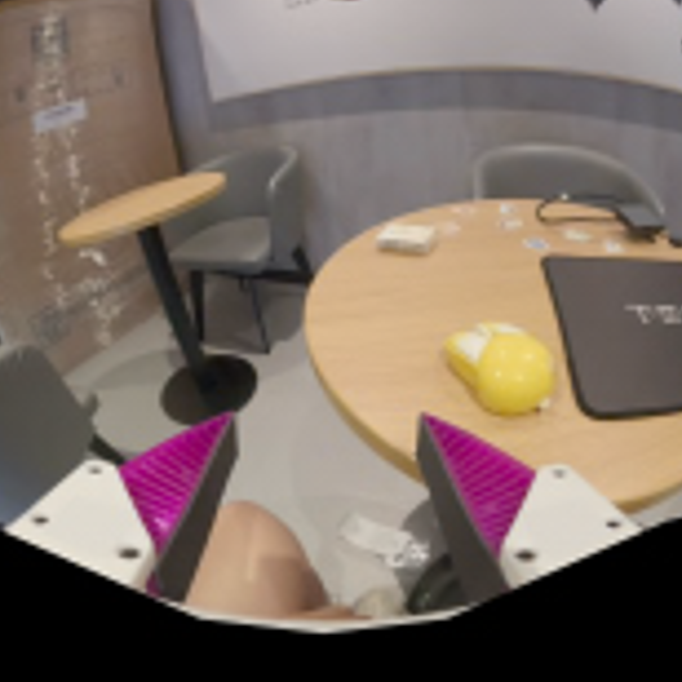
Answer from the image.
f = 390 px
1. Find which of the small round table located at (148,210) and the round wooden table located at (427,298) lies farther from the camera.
Probably the small round table.
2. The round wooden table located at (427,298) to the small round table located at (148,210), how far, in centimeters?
82.4 centimeters or so.
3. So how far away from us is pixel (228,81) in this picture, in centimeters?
Roughly 147.6 centimeters.
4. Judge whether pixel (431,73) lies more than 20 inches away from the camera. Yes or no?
Yes
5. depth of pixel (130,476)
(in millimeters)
Roughly 99 millimeters from the viewpoint.
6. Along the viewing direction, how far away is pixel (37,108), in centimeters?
103.7 centimeters.
